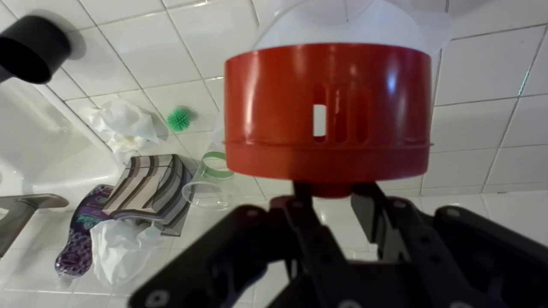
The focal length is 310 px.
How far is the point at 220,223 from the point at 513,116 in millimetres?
527

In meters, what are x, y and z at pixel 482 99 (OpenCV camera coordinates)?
(0.300, -0.080, 0.455)

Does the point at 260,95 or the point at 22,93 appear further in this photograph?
the point at 22,93

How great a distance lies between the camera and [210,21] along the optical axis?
1.354 ft

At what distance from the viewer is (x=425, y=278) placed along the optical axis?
0.079 m

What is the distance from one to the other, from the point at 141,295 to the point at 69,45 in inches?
20.12

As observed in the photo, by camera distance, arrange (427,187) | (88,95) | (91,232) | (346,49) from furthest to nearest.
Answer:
(427,187)
(91,232)
(88,95)
(346,49)

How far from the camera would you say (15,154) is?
0.836 meters

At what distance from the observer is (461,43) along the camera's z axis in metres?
0.396

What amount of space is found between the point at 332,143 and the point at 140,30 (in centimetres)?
40.6

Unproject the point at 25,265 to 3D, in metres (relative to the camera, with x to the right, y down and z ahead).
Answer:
(-0.660, 0.293, 0.829)

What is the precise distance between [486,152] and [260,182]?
424 mm

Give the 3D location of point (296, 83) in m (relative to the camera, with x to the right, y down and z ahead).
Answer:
(0.009, -0.030, 0.131)

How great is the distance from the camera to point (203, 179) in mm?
568

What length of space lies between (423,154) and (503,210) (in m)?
0.594

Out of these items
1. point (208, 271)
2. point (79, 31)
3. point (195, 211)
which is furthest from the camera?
point (195, 211)

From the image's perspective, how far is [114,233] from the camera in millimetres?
575

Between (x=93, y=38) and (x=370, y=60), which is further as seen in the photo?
(x=93, y=38)

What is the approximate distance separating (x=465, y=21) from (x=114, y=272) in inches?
25.95

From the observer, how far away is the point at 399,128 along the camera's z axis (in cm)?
13.5

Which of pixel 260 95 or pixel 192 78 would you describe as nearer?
pixel 260 95

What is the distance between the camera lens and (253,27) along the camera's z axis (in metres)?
0.411

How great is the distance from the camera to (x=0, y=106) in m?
0.821
